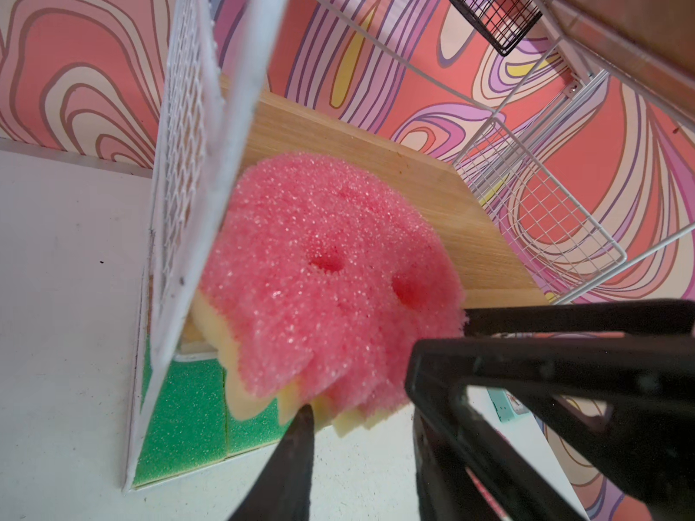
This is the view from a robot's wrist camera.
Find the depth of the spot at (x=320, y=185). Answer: That's 0.112 m.
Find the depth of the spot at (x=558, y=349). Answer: That's 0.062 m.
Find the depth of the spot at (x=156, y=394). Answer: That's 0.111 m.
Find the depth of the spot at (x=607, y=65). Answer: That's 0.233 m.
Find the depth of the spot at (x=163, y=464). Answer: That's 0.244 m.
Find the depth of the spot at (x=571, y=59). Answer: That's 0.502 m.
